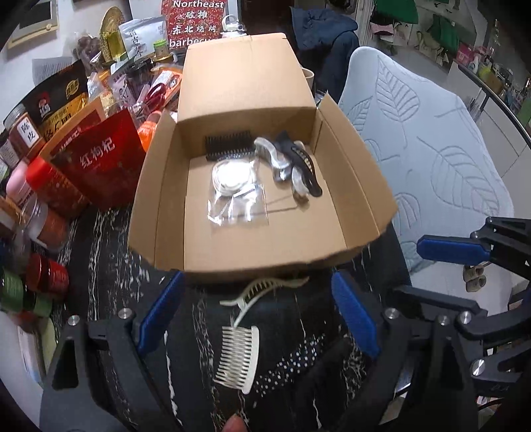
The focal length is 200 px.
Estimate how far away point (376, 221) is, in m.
0.197
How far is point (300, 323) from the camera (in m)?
0.232
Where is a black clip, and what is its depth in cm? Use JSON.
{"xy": [304, 166], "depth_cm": 29.7}
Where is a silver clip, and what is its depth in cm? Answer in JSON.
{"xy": [272, 160], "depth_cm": 31.2}
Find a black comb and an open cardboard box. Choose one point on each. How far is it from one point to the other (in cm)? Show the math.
Black comb: at (229, 150), depth ~ 35.7 cm
Open cardboard box: at (166, 186), depth ~ 25.0 cm
Offset across the image ~ 10.6 cm
Depth offset = 35.7 - 25.0 = 10.7 cm
Straight-line distance = sqrt(offset across the image**2 + depth offset**2) = sqrt(10.6**2 + 10.7**2) = 15.1 cm
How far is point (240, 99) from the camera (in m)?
0.300
